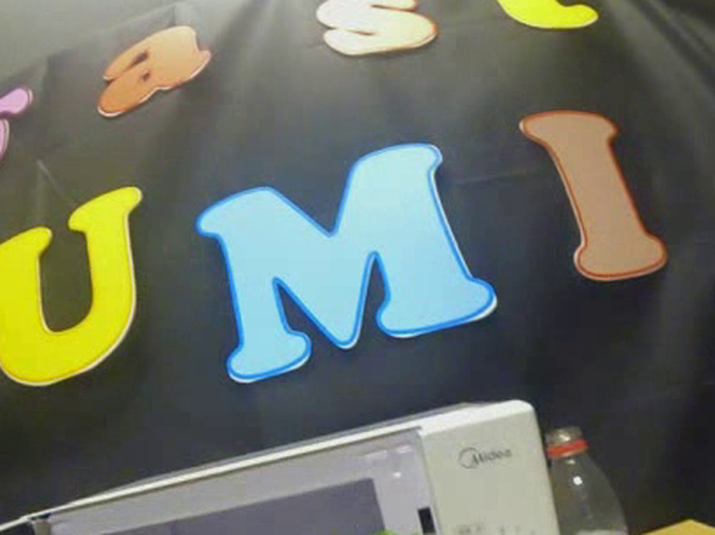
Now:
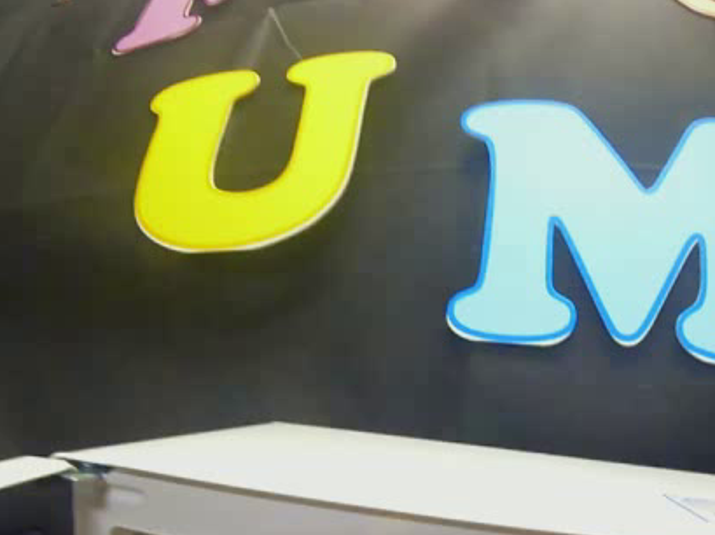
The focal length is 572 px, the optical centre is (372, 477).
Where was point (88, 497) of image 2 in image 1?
[43, 533]
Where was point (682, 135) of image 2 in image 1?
[349, 178]
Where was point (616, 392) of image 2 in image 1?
[354, 381]
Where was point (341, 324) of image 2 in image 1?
[163, 399]
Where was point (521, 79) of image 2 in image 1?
[233, 171]
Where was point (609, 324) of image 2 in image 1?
[332, 338]
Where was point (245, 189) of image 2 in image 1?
[70, 326]
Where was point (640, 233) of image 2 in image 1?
[334, 267]
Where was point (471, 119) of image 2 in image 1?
[203, 223]
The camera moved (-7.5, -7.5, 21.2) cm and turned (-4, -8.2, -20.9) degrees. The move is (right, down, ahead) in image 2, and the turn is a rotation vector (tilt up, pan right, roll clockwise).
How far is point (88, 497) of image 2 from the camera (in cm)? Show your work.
Match in image 1: (43, 533)
Lens distortion: too large to triangulate
Estimated depth ~ 22.1 cm
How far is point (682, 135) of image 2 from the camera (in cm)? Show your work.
Match in image 1: (349, 178)
Lens distortion: too large to triangulate
Estimated depth ~ 38.9 cm
